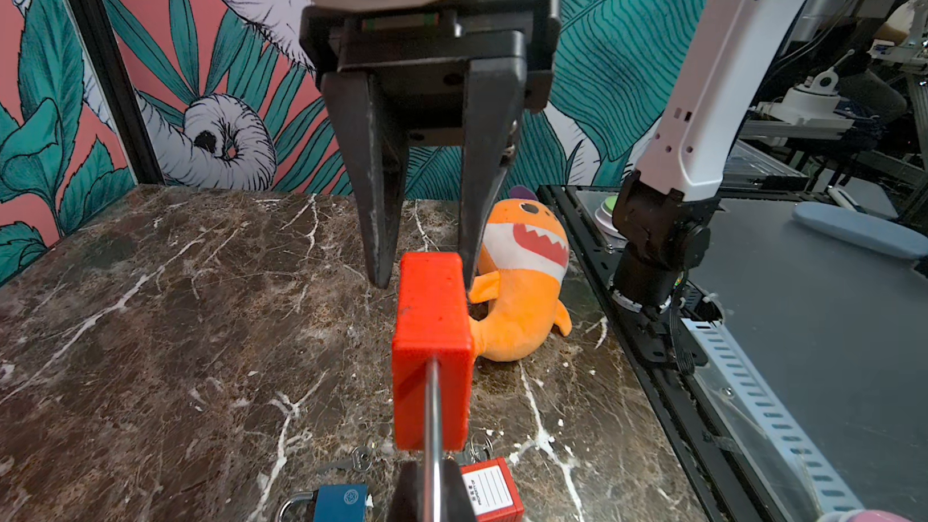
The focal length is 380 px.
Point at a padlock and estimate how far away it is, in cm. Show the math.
Pixel: (341, 500)
Edge pixels: (275, 517), (364, 517)
Apparent size = 364 − 275 = 89 px
Actual size ≈ 6.3 cm
Distance from the camera = focal length × actual size / apparent size = 380 × 6.3 / 89 = 26.9 cm
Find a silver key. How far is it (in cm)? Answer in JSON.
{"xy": [360, 460], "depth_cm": 30.8}
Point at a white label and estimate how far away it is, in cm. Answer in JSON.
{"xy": [485, 484], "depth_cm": 28.0}
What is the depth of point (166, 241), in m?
0.527
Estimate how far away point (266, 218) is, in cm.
58.8
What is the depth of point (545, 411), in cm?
35.3
